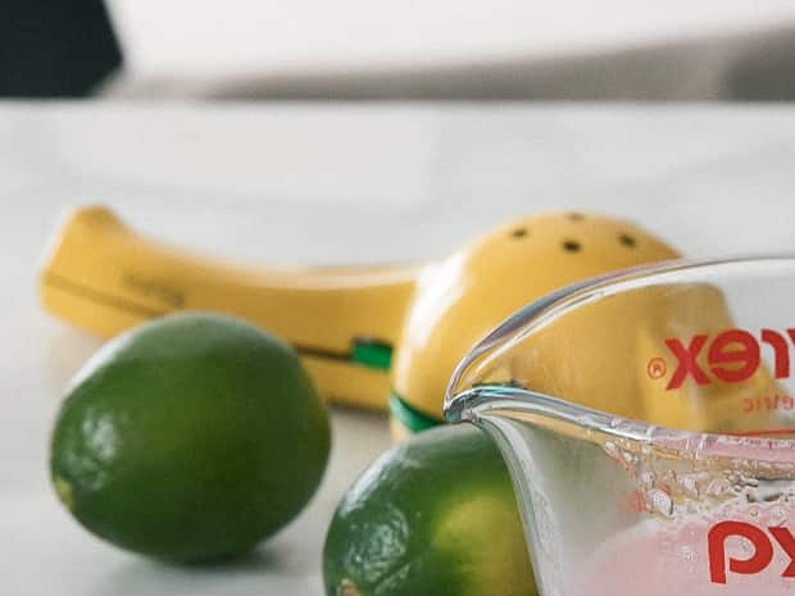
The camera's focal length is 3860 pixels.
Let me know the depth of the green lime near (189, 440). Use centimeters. Roughly 70.5 centimeters.
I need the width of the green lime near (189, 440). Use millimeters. Best guess: 52 millimeters.
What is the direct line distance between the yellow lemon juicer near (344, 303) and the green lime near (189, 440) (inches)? 4.1 inches or so.
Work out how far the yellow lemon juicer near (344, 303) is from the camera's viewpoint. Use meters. The camera is 0.804 meters from the yellow lemon juicer near (344, 303).
